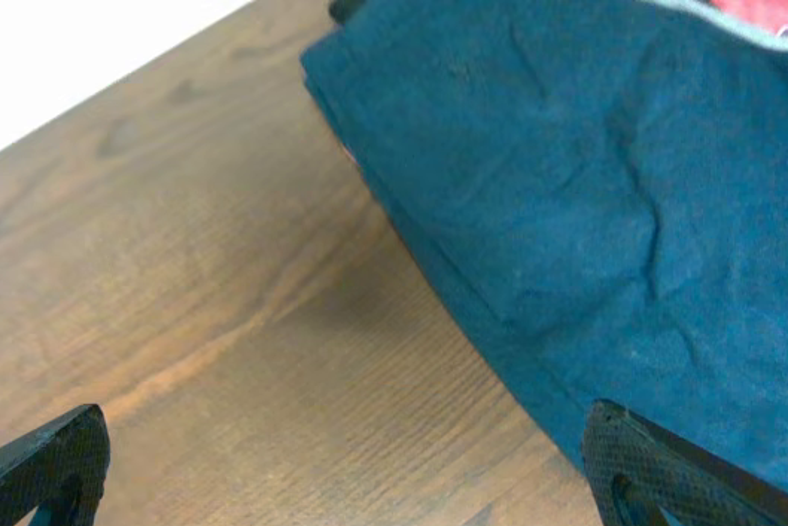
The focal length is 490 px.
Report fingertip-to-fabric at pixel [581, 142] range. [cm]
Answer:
Roughly 34.2 cm.
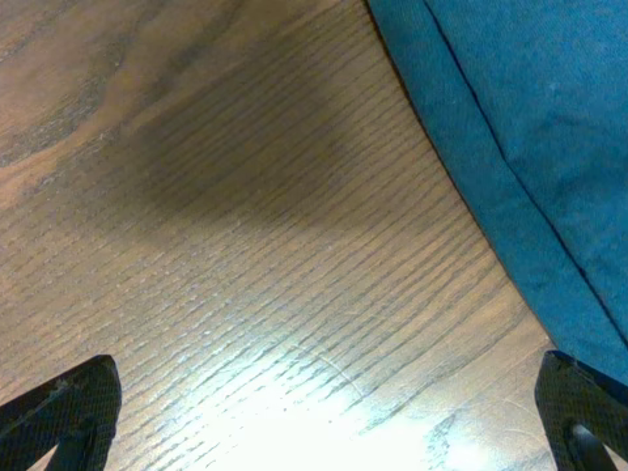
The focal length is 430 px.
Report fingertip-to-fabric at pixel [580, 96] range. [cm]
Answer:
Roughly 16.9 cm.
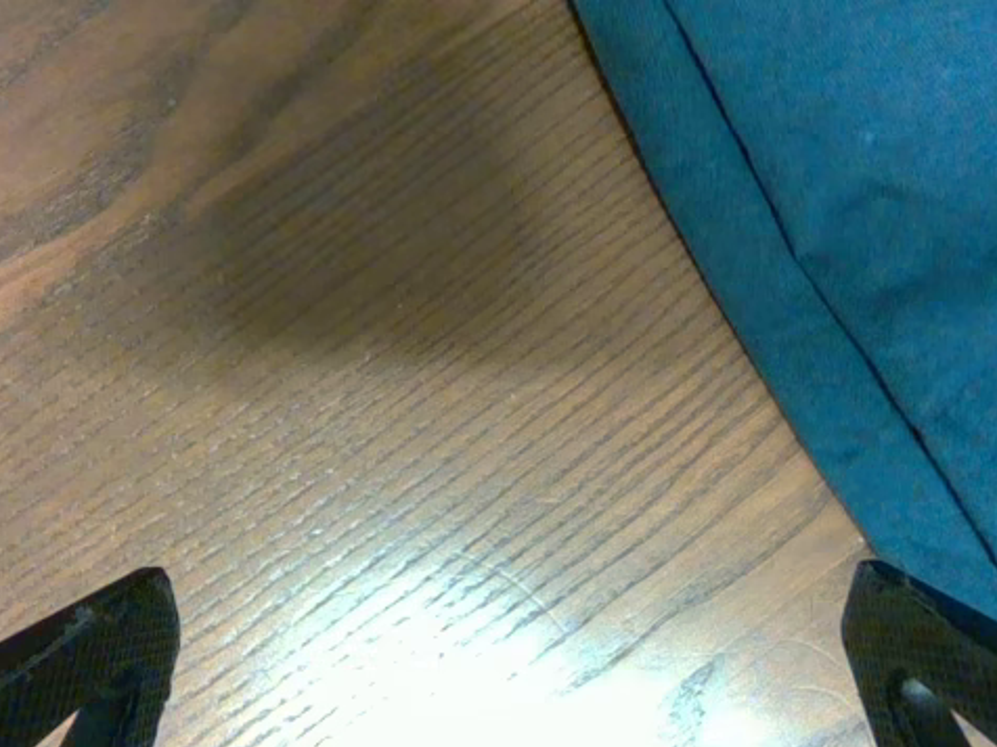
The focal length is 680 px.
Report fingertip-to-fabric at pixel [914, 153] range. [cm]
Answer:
Roughly 16.9 cm.
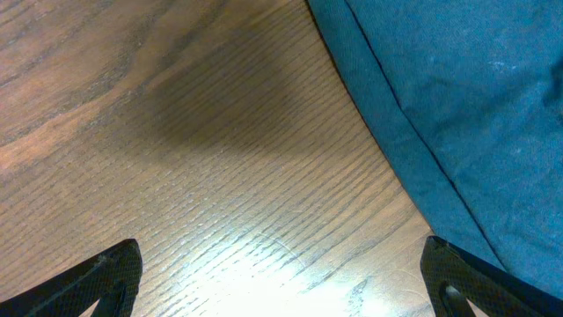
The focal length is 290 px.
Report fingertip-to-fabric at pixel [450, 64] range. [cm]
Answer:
Roughly 16.9 cm.
